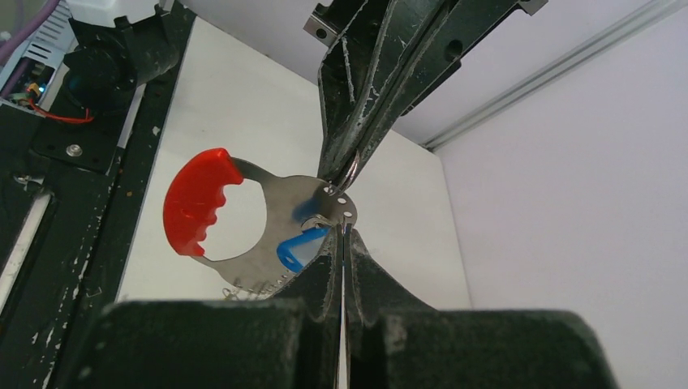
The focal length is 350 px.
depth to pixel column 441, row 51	6.0 inches
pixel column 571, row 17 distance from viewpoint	27.9 inches
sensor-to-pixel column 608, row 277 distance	24.7 inches
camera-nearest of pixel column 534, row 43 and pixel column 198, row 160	pixel column 198, row 160
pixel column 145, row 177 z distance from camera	17.4 inches
